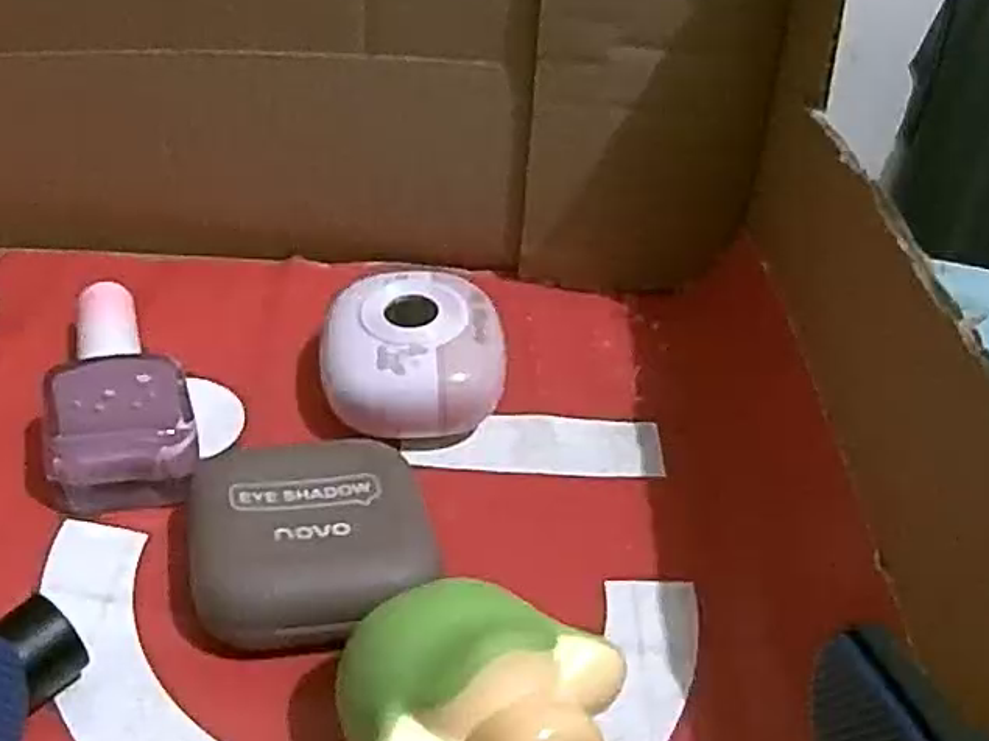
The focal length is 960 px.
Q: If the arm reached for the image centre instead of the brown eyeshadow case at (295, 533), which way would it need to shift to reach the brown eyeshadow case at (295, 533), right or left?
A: Left.
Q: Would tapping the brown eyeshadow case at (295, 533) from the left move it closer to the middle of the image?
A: Yes.
